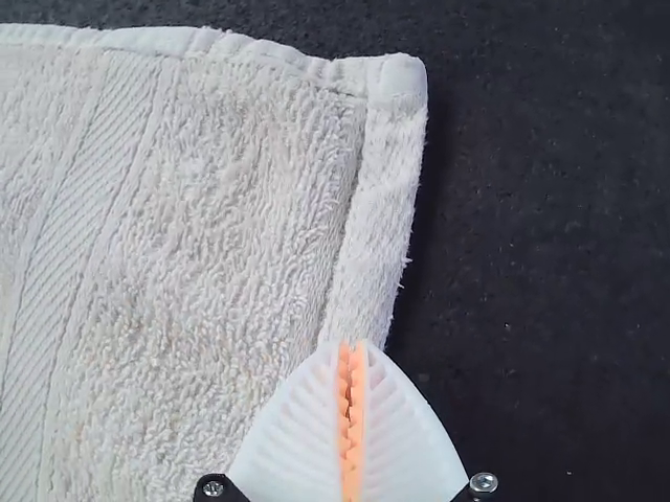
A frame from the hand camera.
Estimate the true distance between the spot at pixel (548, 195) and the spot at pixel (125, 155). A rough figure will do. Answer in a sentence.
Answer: It's about 0.10 meters.
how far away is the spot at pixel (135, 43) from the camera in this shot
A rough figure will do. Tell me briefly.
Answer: Roughly 0.14 meters.
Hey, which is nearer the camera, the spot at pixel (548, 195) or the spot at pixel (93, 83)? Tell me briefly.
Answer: The spot at pixel (548, 195), by the look of it.
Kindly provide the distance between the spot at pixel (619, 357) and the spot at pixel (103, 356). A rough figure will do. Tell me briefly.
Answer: Around 0.12 meters, point to point.
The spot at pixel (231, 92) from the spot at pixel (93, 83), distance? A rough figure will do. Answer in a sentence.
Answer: I'd say 0.04 meters.
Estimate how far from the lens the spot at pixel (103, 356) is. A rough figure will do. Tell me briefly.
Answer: 0.12 meters from the camera.
